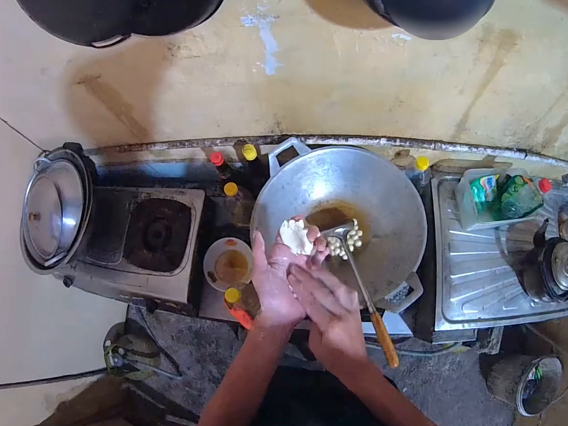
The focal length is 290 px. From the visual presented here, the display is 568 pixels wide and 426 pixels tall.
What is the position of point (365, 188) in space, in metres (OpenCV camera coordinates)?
(0.202, -0.061, 0.713)

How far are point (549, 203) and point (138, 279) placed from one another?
1.306m

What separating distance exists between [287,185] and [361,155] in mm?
197

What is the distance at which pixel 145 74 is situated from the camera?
523 millimetres

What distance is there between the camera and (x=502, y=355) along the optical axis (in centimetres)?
104.0

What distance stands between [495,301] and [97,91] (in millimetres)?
1131

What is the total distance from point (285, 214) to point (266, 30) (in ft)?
1.442

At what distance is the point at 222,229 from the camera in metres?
0.864

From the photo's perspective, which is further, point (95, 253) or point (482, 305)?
point (95, 253)

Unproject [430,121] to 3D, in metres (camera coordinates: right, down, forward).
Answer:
(0.328, -0.207, 0.578)

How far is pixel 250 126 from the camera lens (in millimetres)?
689

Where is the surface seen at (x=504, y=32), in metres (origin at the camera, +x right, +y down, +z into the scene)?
(0.355, -0.295, 0.304)

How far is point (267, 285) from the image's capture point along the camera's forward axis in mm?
368

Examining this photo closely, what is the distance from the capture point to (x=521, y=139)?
1.784 feet

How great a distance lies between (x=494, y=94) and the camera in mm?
445

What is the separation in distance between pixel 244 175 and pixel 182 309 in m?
0.412

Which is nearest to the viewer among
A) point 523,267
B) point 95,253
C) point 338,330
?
point 338,330

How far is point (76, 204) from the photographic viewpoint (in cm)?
70.8

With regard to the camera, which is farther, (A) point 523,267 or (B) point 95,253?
(B) point 95,253

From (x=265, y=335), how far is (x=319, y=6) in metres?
0.478

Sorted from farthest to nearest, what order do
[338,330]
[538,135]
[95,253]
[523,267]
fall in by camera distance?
1. [95,253]
2. [523,267]
3. [538,135]
4. [338,330]

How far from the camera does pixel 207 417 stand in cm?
33.3

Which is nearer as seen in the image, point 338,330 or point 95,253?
point 338,330
